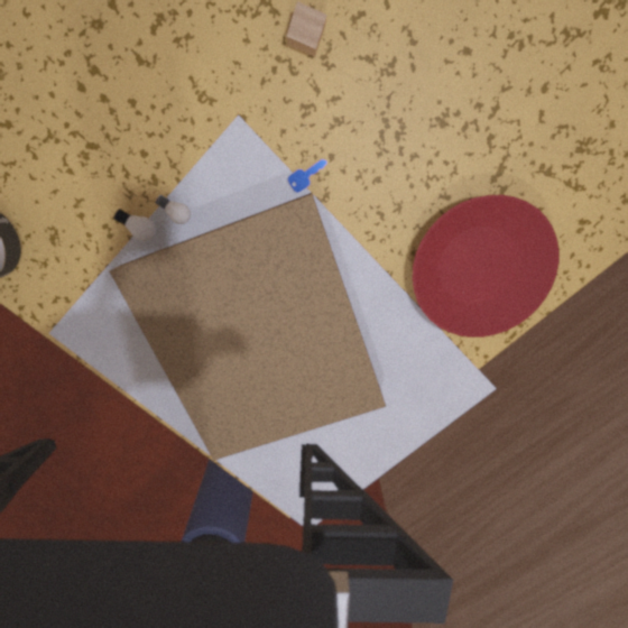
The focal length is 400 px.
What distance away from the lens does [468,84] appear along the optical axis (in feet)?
1.302

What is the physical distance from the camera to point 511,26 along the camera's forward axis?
14.99 inches

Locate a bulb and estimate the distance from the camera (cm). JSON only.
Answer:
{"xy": [174, 210], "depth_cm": 41.3}

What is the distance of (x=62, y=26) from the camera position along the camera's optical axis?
1.234 ft

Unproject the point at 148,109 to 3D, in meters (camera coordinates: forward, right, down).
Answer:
(0.401, -0.164, -0.203)

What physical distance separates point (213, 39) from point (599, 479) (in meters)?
0.742

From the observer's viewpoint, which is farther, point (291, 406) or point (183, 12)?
point (291, 406)

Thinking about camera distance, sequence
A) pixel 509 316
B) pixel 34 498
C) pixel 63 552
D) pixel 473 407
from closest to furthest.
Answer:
pixel 63 552 < pixel 509 316 < pixel 473 407 < pixel 34 498

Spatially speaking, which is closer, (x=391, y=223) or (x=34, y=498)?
(x=391, y=223)

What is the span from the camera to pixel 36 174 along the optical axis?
0.420 meters

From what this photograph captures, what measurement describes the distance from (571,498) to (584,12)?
61.0 centimetres

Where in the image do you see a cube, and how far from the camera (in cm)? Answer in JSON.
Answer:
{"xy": [306, 28], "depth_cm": 35.6}

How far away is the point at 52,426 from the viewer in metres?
1.272

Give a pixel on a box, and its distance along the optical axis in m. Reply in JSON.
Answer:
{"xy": [254, 329], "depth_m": 0.441}

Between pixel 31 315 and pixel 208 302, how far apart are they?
0.728ft

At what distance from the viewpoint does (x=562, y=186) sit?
43.1 cm

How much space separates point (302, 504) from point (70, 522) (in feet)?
4.134

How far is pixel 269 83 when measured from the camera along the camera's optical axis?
1.294 feet

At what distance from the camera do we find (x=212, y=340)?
1.460 ft

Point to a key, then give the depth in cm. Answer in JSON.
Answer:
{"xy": [304, 176], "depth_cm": 42.0}

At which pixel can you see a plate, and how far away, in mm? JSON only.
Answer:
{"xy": [486, 266], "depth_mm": 454}

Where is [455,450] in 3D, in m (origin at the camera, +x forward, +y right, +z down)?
(0.831, 0.291, 0.280)
